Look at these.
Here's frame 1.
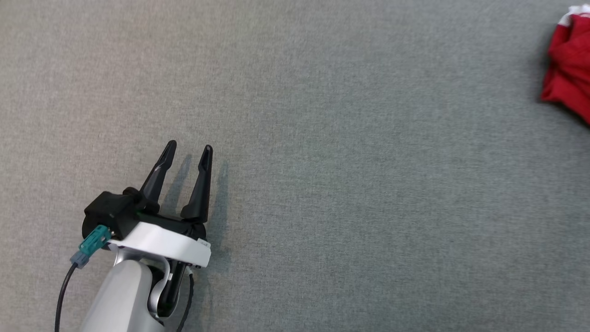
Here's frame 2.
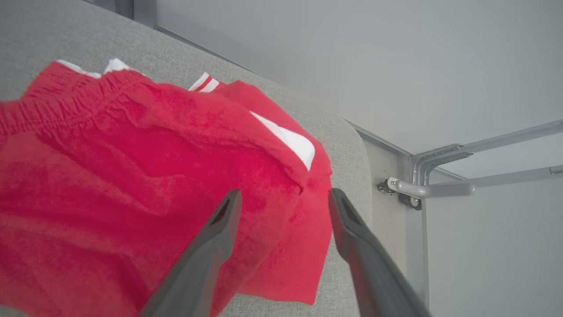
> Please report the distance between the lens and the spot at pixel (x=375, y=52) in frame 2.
472 mm
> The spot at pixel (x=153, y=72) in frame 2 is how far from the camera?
202 mm
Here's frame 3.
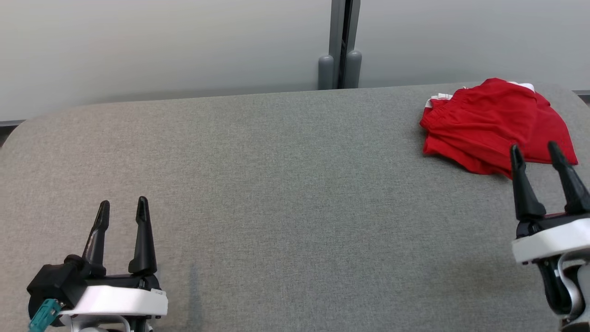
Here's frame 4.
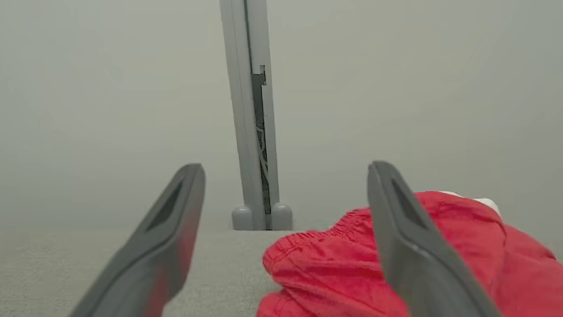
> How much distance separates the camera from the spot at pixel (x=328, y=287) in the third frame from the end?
237 mm
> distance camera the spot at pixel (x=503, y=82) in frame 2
484 mm
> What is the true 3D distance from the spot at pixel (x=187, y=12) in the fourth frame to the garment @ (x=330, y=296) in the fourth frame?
510 mm
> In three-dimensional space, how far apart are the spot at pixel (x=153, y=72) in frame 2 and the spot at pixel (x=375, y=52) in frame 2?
452 mm
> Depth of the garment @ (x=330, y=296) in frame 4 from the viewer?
292 mm
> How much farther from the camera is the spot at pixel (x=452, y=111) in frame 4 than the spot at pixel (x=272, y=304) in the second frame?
460 mm
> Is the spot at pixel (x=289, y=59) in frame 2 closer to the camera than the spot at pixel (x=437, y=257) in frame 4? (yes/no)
no
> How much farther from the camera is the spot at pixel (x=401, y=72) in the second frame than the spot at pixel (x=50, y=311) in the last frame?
143 mm
